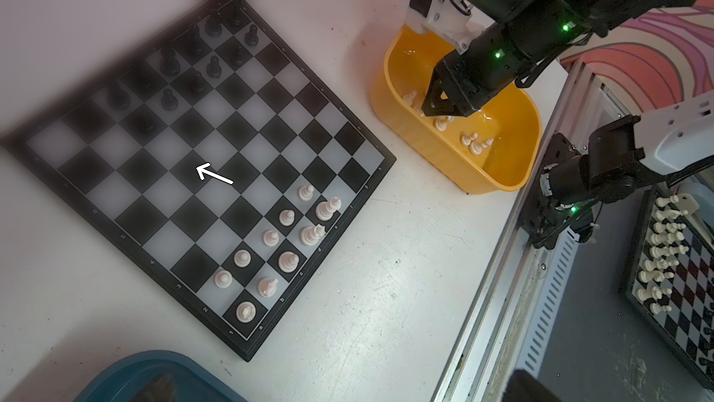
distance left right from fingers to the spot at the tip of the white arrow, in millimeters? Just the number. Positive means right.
-137

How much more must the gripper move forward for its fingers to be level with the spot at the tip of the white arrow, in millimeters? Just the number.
263

